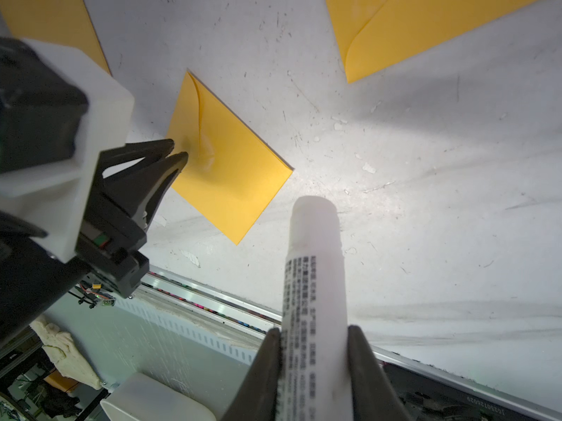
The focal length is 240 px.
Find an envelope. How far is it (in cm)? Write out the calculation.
Position in the image: (230, 163)
Endpoints: (171, 120), (265, 208)
Size in pixels = sqrt((265 - 171)^2 + (208 - 120)^2) = 129 px
True size: about 11.0 cm
Depth = focal length * true size / size in pixels = 240 * 11.0 / 129 = 20.5 cm
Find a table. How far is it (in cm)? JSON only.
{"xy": [489, 219], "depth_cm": 16.4}
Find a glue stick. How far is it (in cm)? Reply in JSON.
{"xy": [315, 255], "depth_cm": 9.0}
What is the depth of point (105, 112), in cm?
9.5
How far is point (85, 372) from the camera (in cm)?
64.5
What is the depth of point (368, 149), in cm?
16.9
